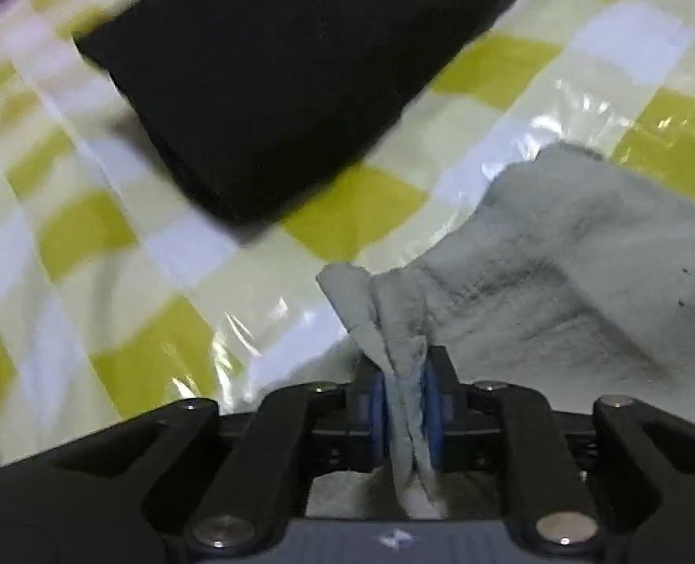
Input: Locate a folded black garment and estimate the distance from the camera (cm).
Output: 300,41, 28.9 cm
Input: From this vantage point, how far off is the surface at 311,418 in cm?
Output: 9.3 cm
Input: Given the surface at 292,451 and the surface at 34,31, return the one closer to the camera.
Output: the surface at 292,451
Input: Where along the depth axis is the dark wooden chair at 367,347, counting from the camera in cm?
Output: not in frame
